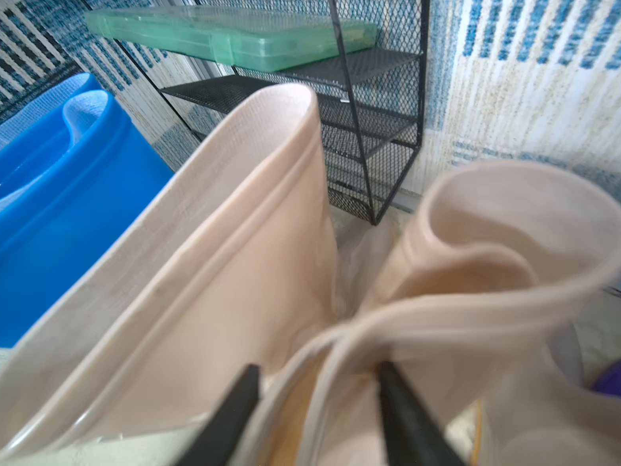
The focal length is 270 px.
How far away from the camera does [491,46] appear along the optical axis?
22.7 centimetres

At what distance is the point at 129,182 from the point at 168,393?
13.8cm

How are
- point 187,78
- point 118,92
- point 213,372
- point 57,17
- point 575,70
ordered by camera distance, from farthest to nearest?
1. point 187,78
2. point 118,92
3. point 57,17
4. point 575,70
5. point 213,372

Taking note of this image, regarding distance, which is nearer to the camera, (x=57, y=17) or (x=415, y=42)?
(x=415, y=42)

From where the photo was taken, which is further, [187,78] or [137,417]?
[187,78]

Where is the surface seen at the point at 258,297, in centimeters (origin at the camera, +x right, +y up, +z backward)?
(-2.6, -3.0, -13.3)

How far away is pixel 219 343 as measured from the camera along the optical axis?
125 millimetres

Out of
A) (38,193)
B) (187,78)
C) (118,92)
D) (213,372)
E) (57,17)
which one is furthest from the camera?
(187,78)

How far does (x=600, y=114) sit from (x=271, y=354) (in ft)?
1.051

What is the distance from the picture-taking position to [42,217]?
0.157 metres

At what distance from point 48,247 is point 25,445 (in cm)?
11.6

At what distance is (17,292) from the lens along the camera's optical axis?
15.8 cm

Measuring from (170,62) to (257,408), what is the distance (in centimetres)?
54.1

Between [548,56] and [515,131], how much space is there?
7.2 cm

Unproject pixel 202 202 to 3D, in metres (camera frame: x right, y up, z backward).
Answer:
(-0.050, 0.013, -0.126)

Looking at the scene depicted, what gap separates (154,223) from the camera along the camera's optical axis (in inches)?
4.55

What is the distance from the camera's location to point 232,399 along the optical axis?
77mm

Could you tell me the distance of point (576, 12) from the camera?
7.23 inches

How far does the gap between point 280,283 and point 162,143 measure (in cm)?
47.6

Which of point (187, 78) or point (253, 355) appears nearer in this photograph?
point (253, 355)

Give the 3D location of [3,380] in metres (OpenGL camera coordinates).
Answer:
(-0.101, -0.045, -0.092)

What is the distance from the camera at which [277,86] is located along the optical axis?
134 mm

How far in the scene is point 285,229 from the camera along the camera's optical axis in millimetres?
133
